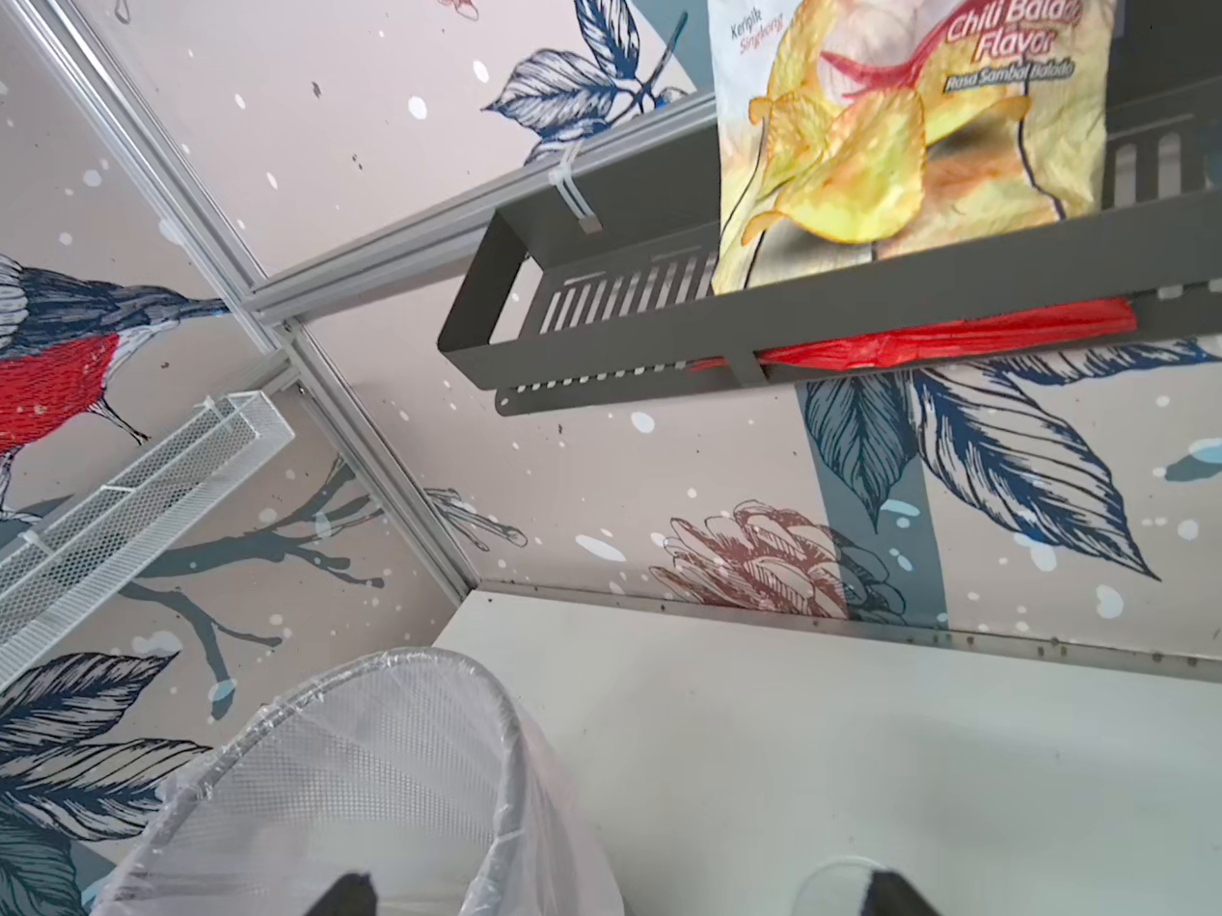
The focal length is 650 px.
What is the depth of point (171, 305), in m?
0.67
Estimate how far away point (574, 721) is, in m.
0.66
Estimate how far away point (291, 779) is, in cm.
39.7
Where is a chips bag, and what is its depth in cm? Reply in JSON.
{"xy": [909, 85], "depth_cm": 25.2}
